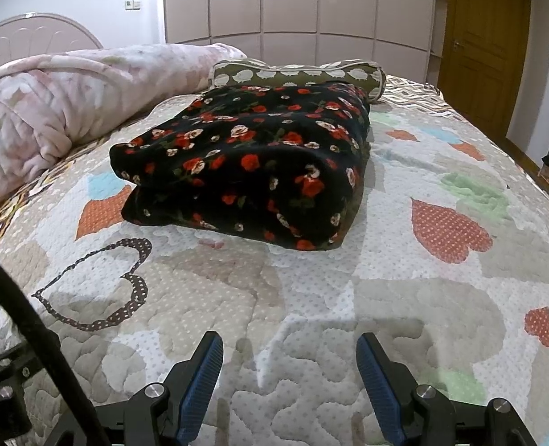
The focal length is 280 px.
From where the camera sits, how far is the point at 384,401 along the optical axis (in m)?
0.069

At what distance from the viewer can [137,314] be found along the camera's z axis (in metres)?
0.163

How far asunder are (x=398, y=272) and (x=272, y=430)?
0.140 meters

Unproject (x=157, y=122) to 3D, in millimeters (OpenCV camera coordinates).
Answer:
(-263, -233, 551)

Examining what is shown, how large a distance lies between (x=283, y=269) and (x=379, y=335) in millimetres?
81

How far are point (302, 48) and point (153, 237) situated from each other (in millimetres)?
2129

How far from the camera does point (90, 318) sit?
15.9 centimetres

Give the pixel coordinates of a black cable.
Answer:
(14, 297)

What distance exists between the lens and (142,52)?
1.842 ft

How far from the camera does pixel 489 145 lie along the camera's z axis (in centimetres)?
46.0

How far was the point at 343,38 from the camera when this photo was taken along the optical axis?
1691 mm

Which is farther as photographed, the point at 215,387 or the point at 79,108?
the point at 79,108

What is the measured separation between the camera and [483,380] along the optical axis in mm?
112

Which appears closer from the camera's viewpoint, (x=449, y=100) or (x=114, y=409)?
(x=114, y=409)

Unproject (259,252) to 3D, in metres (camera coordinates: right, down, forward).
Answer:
(-0.012, 0.023, 0.207)

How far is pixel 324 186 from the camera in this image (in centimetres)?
17.2

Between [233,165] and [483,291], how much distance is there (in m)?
0.215

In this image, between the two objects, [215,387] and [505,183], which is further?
[505,183]

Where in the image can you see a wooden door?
(486, 43)
